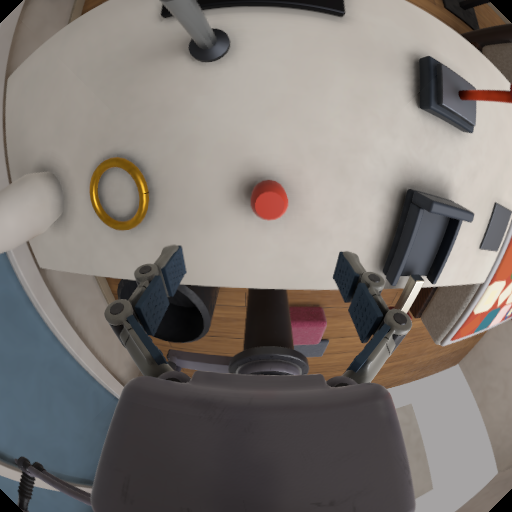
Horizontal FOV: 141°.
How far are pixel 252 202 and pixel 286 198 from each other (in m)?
0.040

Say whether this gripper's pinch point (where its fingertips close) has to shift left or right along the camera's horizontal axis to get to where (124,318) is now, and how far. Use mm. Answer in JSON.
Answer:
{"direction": "left", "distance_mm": 61}

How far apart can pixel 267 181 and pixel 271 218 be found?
0.049 meters

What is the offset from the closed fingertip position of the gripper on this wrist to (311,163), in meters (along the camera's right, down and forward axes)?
(0.068, -0.123, 0.104)

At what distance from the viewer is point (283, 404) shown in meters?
0.040

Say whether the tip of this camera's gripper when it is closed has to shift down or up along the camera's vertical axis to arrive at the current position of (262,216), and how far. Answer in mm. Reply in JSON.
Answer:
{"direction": "up", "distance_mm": 50}

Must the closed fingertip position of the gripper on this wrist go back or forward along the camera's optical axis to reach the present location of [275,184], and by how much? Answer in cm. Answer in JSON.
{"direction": "forward", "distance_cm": 9.7}

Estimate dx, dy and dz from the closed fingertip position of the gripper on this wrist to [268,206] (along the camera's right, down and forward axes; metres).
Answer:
(0.011, -0.061, 0.094)

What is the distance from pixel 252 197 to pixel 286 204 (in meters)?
0.041

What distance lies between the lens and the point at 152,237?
12.06 inches

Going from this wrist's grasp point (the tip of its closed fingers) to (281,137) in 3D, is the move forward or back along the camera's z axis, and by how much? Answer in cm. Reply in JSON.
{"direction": "forward", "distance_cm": 8.8}

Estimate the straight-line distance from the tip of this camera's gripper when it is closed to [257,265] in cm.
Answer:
18.9

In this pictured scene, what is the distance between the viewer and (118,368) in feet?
4.974

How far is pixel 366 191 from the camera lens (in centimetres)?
25.8

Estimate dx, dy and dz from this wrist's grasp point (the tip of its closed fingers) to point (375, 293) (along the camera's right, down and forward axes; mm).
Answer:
(60, 16, -44)

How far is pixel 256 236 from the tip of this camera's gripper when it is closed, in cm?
16.5

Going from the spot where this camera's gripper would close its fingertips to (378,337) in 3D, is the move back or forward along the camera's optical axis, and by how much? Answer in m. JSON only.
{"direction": "back", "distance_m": 0.068}

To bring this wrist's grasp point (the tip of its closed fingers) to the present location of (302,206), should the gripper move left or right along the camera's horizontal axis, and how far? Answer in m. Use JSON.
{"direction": "right", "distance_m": 0.061}

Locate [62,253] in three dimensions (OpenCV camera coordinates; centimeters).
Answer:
(-44.2, -0.6, 33.0)

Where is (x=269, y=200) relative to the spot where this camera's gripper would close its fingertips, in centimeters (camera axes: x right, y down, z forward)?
(1.2, -6.7, 9.1)
